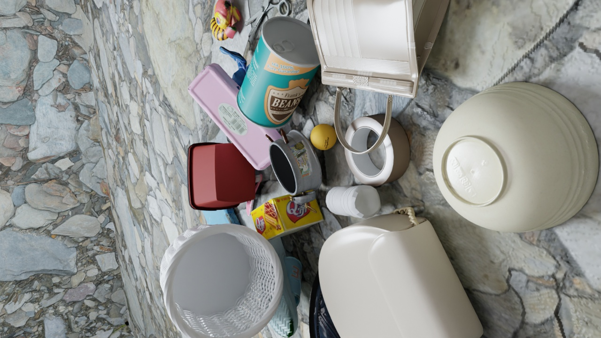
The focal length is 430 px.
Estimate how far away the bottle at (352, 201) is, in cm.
61.9
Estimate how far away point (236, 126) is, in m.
0.743
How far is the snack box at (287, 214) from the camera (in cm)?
75.8
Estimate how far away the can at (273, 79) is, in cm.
66.9
